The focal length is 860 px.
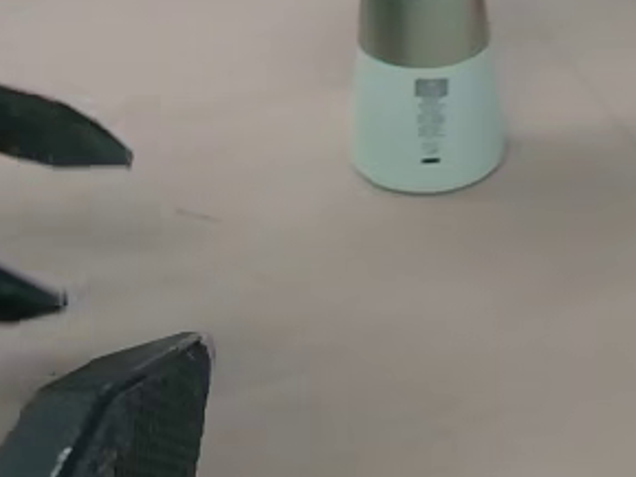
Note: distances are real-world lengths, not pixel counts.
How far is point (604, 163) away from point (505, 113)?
0.226ft

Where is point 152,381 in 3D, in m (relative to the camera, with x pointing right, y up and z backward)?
(-0.015, -0.014, -0.085)

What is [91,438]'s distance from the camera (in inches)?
2.82

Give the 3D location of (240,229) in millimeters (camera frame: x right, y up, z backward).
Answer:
(-35, 4, -423)

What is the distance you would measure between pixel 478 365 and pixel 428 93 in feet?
0.440

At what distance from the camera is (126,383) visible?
0.080 meters

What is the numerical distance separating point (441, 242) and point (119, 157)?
0.145m

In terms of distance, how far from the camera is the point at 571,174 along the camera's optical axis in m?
0.425

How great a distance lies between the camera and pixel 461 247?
393mm

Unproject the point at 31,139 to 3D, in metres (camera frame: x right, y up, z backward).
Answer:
(-0.105, 0.037, -0.341)

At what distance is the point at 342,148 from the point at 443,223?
8.3 cm

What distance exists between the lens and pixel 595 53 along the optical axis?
51.5 cm

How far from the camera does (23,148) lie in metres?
0.343

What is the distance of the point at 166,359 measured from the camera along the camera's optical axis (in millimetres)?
90

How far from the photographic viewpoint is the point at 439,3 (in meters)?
0.384

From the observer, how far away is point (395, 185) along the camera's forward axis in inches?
16.74
